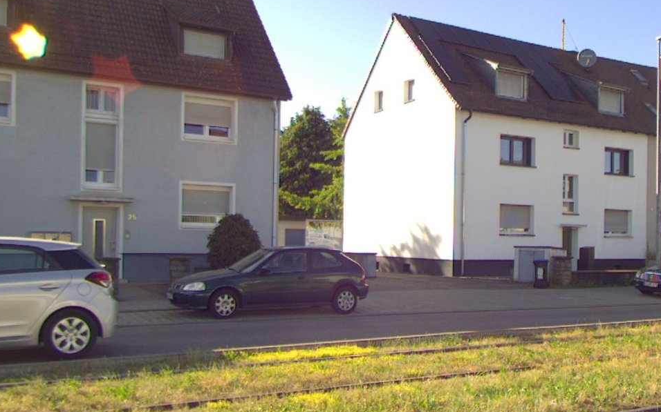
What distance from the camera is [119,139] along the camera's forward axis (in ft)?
71.1

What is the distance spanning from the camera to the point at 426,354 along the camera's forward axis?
28.3ft

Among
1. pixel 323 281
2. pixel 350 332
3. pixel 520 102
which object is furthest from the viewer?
pixel 520 102

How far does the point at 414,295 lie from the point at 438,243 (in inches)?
397

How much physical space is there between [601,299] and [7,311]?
14.9 meters

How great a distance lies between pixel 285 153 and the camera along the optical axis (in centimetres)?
5206

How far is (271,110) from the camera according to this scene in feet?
78.2

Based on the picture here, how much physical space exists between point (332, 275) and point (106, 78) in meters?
11.1

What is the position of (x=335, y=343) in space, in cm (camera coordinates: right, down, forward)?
(8, 178, 910)

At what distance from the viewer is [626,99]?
34.3 meters

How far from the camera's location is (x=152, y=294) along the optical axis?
892 cm

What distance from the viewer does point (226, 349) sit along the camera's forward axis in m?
9.43

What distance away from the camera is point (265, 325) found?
40.5ft

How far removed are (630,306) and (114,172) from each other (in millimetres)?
15519

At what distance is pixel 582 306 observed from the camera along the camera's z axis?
16232mm

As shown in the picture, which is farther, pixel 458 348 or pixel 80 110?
pixel 80 110

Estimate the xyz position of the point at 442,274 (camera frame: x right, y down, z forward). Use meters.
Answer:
(4.50, 2.65, 27.01)

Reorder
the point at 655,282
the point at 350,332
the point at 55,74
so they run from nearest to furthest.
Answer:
the point at 350,332
the point at 655,282
the point at 55,74

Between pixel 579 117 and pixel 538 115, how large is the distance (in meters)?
2.65

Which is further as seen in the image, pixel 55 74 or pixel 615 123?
pixel 615 123

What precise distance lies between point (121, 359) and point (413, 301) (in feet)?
30.8

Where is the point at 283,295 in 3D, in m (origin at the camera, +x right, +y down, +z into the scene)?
(-0.92, 1.74, 13.71)

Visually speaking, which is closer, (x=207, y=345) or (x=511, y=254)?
(x=207, y=345)
